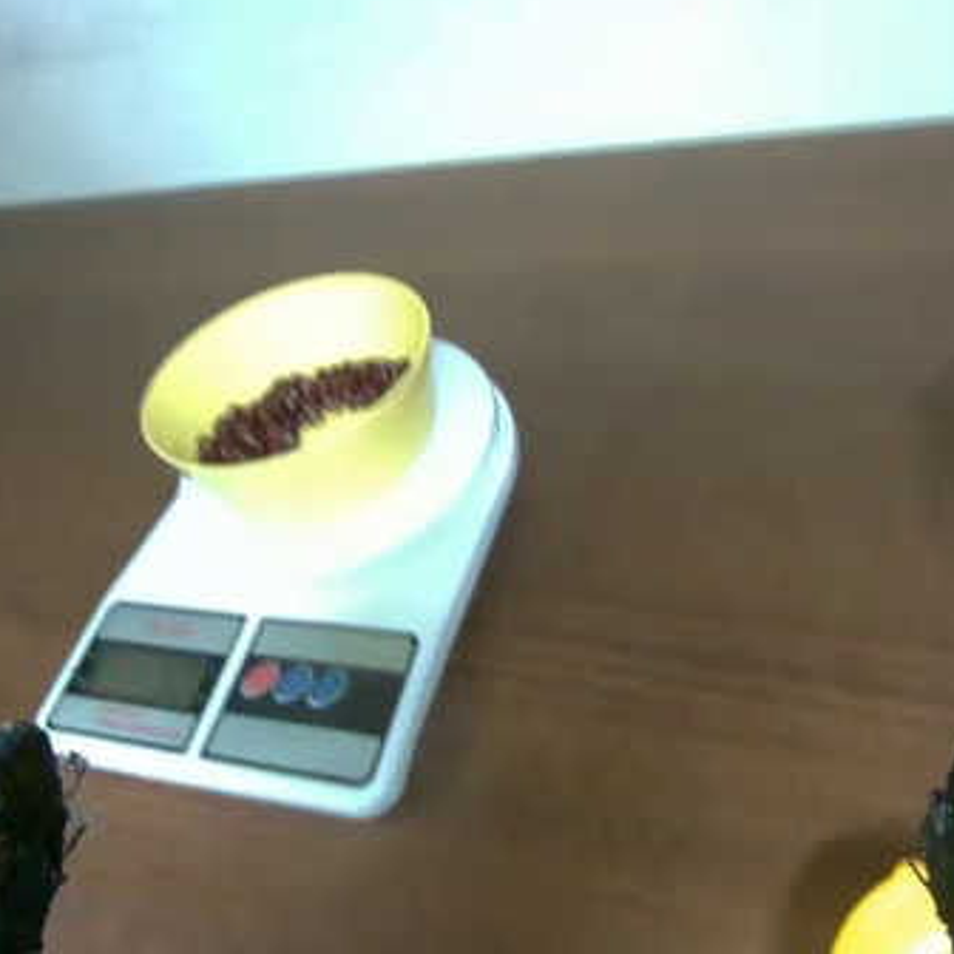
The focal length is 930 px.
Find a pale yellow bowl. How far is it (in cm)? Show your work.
Position in the image: (342, 316)
Edge pixels: (142, 407), (434, 391)
Apparent size = sqrt((434 - 142)^2 + (407 - 391)^2) = 292 px
Actual size: about 11.9 cm
Depth = focal length * actual size / apparent size = 930 * 11.9 / 292 = 37.9 cm
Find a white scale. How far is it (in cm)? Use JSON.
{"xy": [248, 680], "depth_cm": 33.5}
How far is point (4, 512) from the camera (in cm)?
48.5
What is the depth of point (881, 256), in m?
0.470
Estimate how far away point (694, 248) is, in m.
0.516
